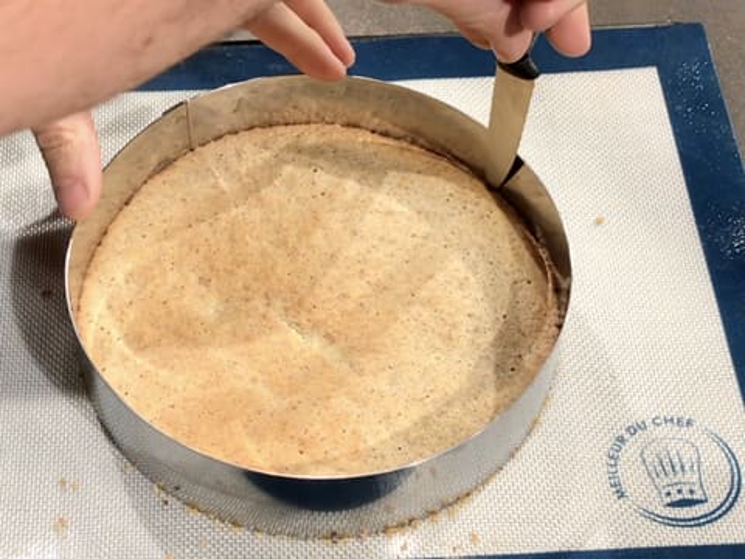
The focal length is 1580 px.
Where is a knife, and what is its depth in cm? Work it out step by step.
Location: (508, 117)
Opposite edges: (495, 187), (528, 52)
Size in the image = √((528 − 495)² + (187 − 52)²) = 139 px
Physical size ≈ 6.4 cm
Depth = focal length × physical size / size in the image = 1580 × 6.4 / 139 = 72.7 cm
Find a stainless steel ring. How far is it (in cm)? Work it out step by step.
Location: (308, 491)
Opposite edges: (294, 76), (326, 533)
Size in the image = √((326 − 294)² + (533 − 76)²) = 458 px
Physical size ≈ 19.9 cm
Depth = focal length × physical size / size in the image = 1580 × 19.9 / 458 = 68.7 cm
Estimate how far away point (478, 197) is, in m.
0.770
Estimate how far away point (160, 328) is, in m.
0.716
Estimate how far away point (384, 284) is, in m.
0.735
